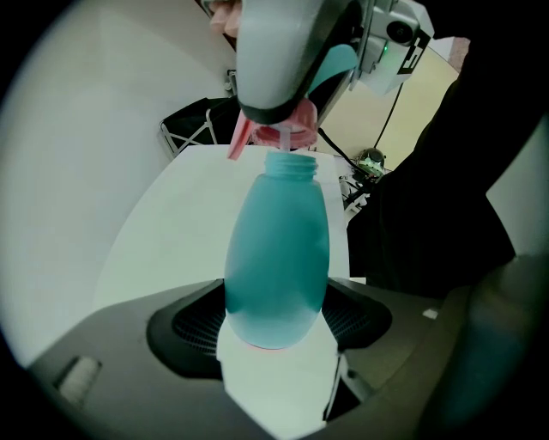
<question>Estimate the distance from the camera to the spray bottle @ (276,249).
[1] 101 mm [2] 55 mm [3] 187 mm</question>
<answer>[2] 55 mm</answer>
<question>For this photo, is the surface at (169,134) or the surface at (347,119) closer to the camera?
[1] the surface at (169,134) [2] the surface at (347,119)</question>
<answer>[1] the surface at (169,134)</answer>
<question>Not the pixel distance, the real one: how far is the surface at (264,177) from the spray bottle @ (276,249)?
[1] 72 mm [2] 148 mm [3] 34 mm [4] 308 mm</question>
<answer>[3] 34 mm</answer>
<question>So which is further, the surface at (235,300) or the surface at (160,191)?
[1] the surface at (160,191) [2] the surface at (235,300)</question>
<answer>[1] the surface at (160,191)</answer>
